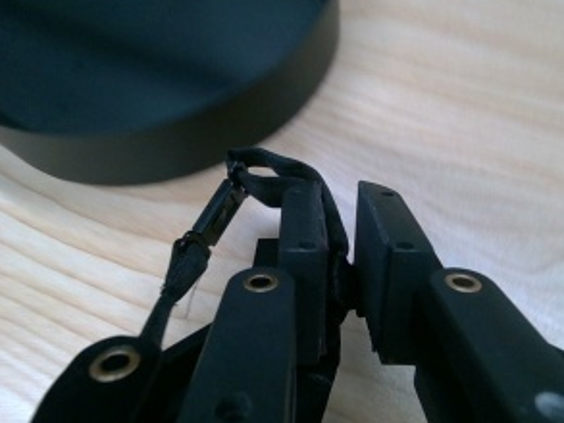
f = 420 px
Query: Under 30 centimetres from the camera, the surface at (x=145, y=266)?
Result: Yep.
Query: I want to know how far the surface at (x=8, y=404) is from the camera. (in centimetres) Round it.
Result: 12 centimetres.
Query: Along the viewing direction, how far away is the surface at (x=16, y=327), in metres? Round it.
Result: 0.13 metres.
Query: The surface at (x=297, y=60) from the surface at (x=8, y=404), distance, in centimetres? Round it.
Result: 13 centimetres.
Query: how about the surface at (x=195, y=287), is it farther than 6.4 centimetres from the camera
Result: Yep.
